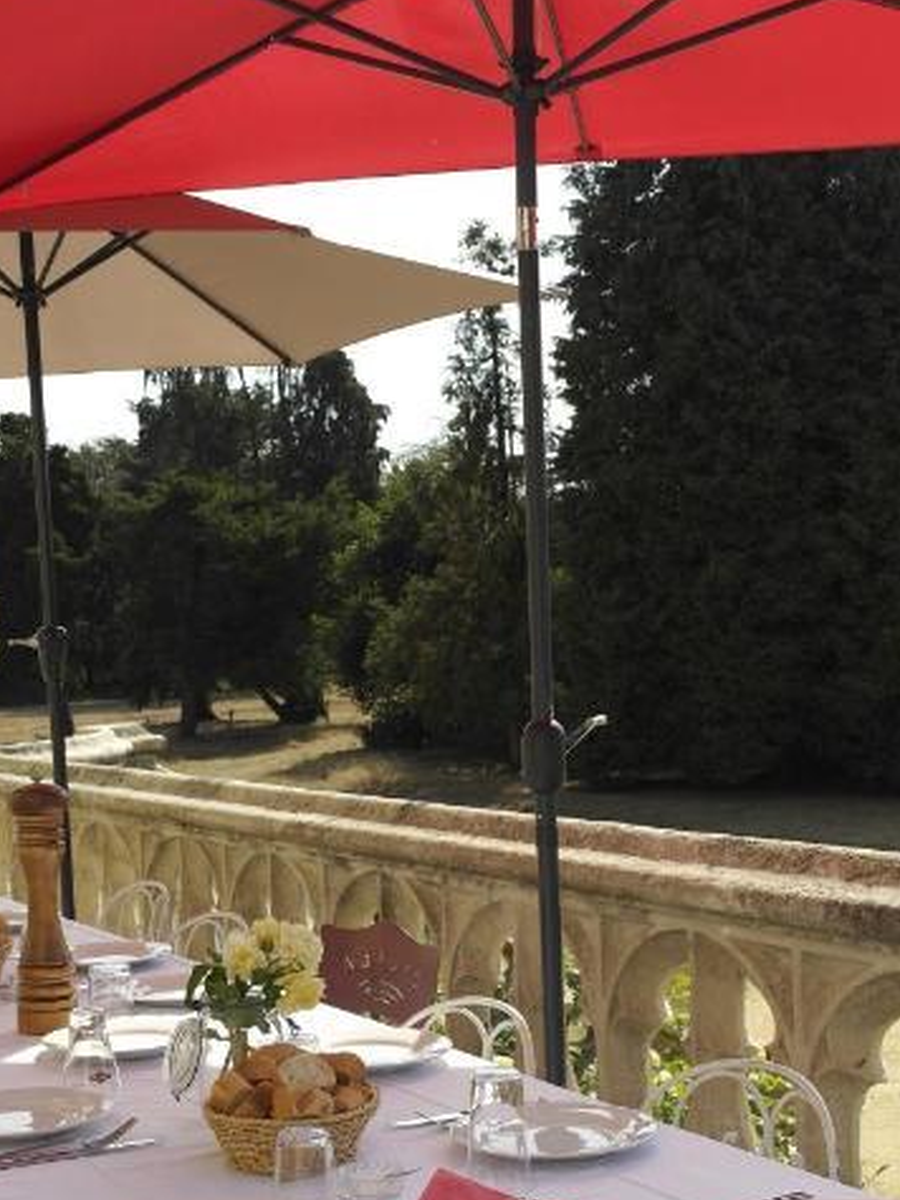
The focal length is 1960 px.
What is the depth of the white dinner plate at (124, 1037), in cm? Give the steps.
Opposite edges: (36, 1044), (169, 1043)
Physical size ≈ 26.4 cm
Apparent size = √((169 − 36)² + (1044 − 1043)²) = 133 px
Depth = focal length × physical size ÷ apparent size = 1960 × 26.4 ÷ 133 = 389.1 cm
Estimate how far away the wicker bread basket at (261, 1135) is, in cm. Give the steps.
Opposite edges: (207, 1126), (377, 1108)
Physical size ≈ 25.4 cm
Apparent size = √((377 − 207)² + (1126 − 1108)²) = 171 px
Depth = focal length × physical size ÷ apparent size = 1960 × 25.4 ÷ 171 = 291.1 cm
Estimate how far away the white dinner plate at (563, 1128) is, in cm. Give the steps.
Opposite edges: (470, 1132), (656, 1132)
Physical size ≈ 28.6 cm
Apparent size = 656 − 470 = 186 px
Depth = focal length × physical size ÷ apparent size = 1960 × 28.6 ÷ 186 = 301.4 cm
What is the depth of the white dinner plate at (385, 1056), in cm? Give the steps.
Opposite edges: (335, 1052), (448, 1040)
Physical size ≈ 21.1 cm
Apparent size = √((448 − 335)² + (1052 − 1040)²) = 114 px
Depth = focal length × physical size ÷ apparent size = 1960 × 21.1 ÷ 114 = 362.8 cm
